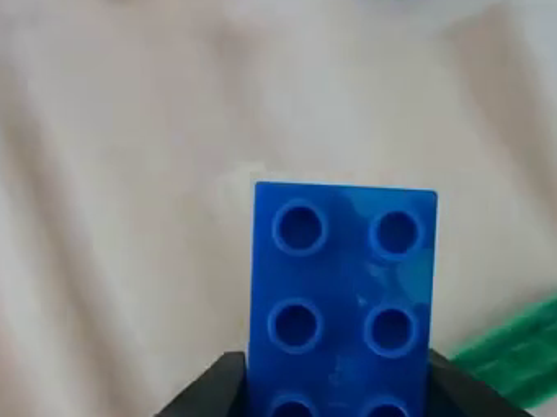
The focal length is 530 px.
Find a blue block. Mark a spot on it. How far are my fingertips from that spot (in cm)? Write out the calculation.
Where the fingertips would meet: pixel (328, 380), depth: about 11.0 cm
Blue block: pixel (343, 236), depth: about 9.0 cm
Ahead = object depth - fingertip depth = 9.0 - 11.0 = -2.0 cm
Right of the fingertips: about 0.1 cm
Down from the fingertips: about -2.8 cm
Total distance = sqrt(ahead^2 + right^2 + down^2) = sqrt((-2.0)^2 + 0.1^2 + (-2.8)^2) = 3.4 cm
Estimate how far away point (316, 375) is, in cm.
9.1
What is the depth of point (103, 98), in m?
0.248
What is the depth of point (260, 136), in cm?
24.2
